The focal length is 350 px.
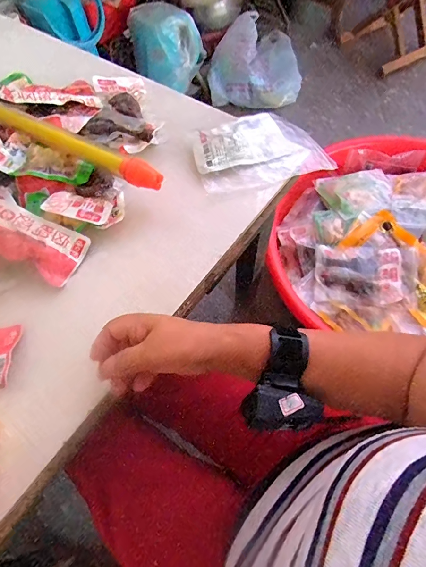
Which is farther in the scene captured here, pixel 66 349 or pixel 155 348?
pixel 66 349

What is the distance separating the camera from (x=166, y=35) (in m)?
0.998

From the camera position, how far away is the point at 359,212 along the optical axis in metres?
0.781

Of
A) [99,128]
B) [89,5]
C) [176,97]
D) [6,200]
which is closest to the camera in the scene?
[6,200]

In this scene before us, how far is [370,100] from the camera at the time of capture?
3.890ft

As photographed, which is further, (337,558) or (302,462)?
(302,462)

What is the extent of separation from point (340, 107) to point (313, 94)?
0.104 m

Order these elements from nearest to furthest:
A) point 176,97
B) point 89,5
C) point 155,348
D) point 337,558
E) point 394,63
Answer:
point 337,558
point 155,348
point 176,97
point 89,5
point 394,63

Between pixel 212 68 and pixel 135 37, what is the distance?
10.14 inches

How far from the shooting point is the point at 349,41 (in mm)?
1350

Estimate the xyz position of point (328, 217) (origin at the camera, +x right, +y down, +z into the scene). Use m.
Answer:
(0.258, -0.148, 0.788)

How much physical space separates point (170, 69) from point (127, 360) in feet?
3.442

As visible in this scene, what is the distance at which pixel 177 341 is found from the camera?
1.006 feet

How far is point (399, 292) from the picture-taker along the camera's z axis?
688mm

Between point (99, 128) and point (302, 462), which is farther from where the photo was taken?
point (99, 128)

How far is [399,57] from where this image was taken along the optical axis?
4.149 ft

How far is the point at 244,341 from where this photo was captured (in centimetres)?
31.7

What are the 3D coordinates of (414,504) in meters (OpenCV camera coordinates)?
(0.110, 0.121, 0.193)

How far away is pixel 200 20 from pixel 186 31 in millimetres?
220

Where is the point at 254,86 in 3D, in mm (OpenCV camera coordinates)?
(135, -635, 1135)

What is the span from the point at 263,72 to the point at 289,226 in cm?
64.3

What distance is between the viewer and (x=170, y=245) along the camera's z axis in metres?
0.458

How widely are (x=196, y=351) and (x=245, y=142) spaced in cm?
32.3
